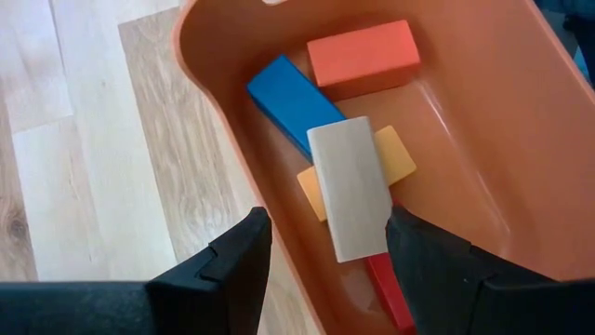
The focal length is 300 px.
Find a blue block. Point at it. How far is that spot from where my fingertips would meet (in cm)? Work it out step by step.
Where the fingertips would meet: pixel (328, 223), depth ≈ 11.0 cm
Blue block: pixel (290, 100), depth ≈ 16.9 cm
Forward = object depth − fingertip depth = 16.9 − 11.0 = 5.9 cm
Right of the fingertips ≈ -1.6 cm
Down from the fingertips ≈ -5.8 cm
Distance = √(forward² + right² + down²) = √(5.9² + (-1.6)² + (-5.8)²) = 8.4 cm
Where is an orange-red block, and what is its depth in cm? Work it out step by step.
Position in the image: (364, 60)
Opposite edges: (314, 73), (416, 49)
Span in pixels = √((416 − 314)² + (73 − 49)²) = 105 px
True span ≈ 6.1 cm
Depth = focal length × true span ÷ span in pixels = 300 × 6.1 ÷ 105 = 17.4 cm
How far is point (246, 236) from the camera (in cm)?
8.0
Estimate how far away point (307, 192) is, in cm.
16.1
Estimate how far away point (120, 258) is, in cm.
19.1
